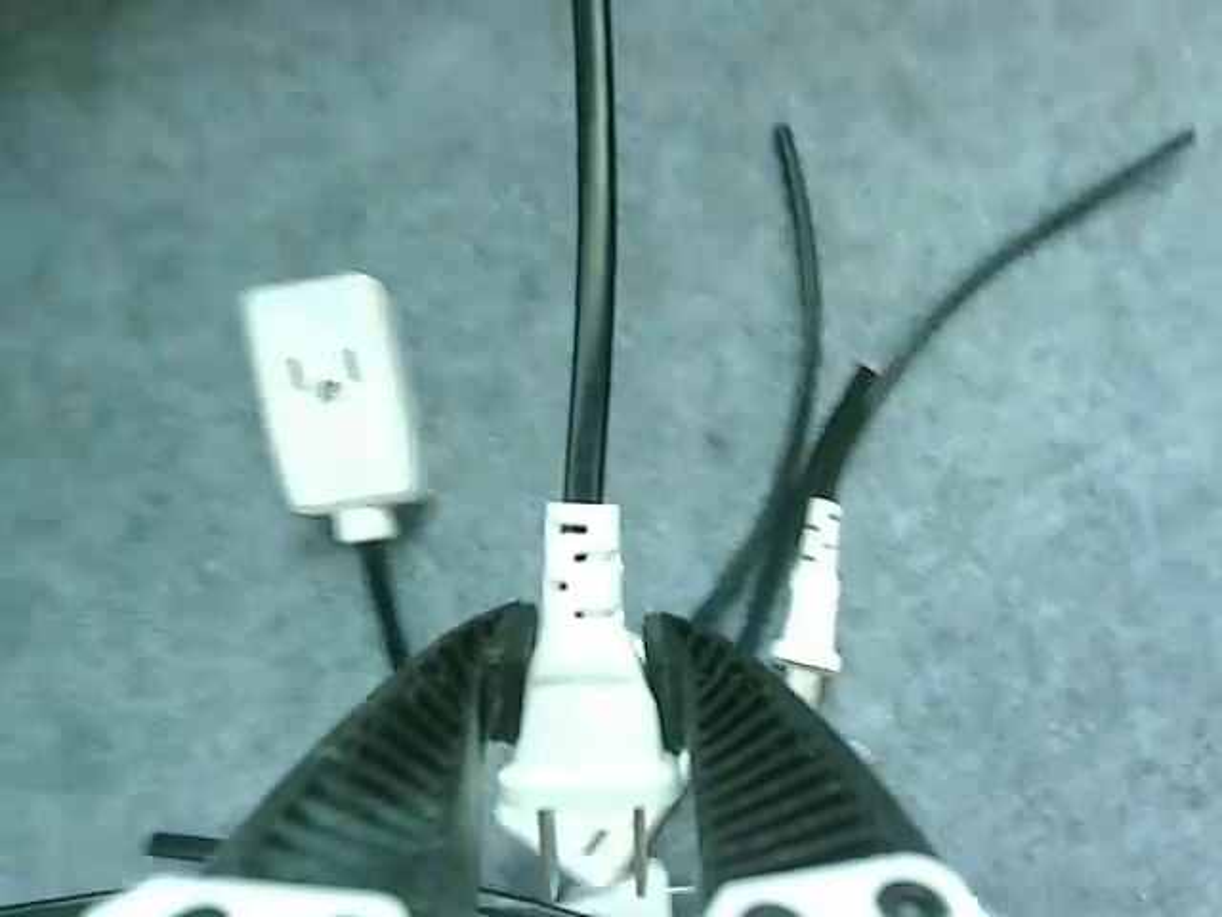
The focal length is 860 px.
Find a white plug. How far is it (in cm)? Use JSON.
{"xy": [337, 405], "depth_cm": 17.7}
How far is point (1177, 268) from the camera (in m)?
0.204
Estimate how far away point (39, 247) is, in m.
0.194
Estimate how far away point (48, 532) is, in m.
0.195
